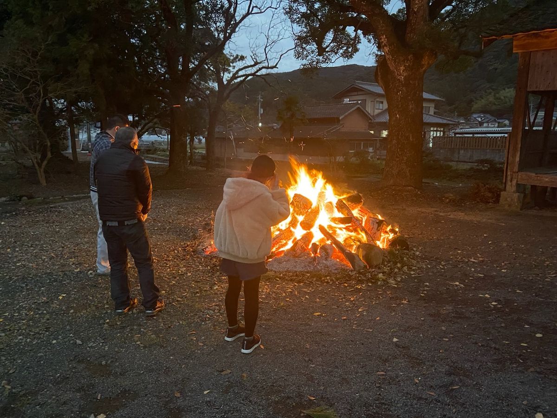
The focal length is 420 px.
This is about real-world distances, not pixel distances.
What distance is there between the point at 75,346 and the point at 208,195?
10548 mm

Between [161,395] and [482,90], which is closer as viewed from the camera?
[161,395]

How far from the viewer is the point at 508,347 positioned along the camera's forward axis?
3936 millimetres

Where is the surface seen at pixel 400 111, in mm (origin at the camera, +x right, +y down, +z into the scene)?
(3834, -3074, 13156)

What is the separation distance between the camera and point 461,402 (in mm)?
3092

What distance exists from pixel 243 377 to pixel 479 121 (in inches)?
2105

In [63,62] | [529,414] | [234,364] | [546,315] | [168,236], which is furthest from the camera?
[63,62]

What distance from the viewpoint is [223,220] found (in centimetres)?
365

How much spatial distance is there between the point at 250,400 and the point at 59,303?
9.90ft

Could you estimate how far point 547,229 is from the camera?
8.63 m

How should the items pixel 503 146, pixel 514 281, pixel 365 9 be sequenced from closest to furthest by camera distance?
pixel 514 281, pixel 365 9, pixel 503 146

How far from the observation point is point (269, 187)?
382 cm

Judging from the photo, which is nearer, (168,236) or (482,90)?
(168,236)

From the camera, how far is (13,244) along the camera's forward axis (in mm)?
7531

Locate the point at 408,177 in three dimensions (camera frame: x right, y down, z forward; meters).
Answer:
(4.18, -1.01, 13.43)

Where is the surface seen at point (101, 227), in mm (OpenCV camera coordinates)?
(-2041, 217, 4832)

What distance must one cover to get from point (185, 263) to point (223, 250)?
3.06 meters

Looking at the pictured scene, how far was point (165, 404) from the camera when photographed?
10.2ft

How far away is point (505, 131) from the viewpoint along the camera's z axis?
3972 centimetres

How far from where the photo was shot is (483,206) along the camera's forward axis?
11445 mm

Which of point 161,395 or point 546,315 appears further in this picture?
point 546,315

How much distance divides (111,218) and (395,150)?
427 inches

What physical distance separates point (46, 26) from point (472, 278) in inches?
635
